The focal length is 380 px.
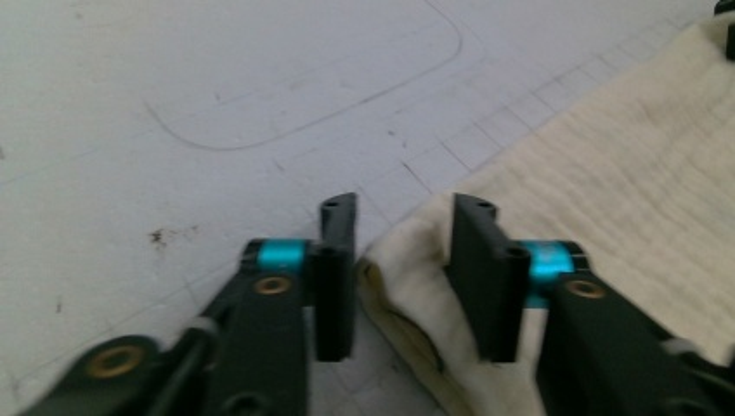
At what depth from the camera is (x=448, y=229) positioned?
0.103 meters

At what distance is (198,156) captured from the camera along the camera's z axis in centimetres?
12.4

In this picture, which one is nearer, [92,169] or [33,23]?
[92,169]

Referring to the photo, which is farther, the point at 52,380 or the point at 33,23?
the point at 33,23

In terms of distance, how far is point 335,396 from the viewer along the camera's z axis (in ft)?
0.305

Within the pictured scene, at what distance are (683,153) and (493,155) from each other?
9.2 centimetres

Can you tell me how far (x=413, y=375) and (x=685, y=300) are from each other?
0.099 m

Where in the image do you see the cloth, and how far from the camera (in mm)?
[624,163], 154 mm

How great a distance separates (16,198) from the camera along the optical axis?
10.7 cm

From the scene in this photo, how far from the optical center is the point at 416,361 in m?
0.092

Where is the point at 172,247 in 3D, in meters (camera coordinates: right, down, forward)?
(-0.056, 0.011, 0.107)

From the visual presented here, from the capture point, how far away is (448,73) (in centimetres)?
16.9

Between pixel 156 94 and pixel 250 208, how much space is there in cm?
6.1

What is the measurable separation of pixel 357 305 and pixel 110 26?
0.153 metres

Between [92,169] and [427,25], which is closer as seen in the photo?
[92,169]

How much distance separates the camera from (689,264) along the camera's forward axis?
0.434 ft

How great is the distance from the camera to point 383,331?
9.2cm

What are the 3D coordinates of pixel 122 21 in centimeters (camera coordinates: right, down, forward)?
(-10.1, -7.7, 15.4)
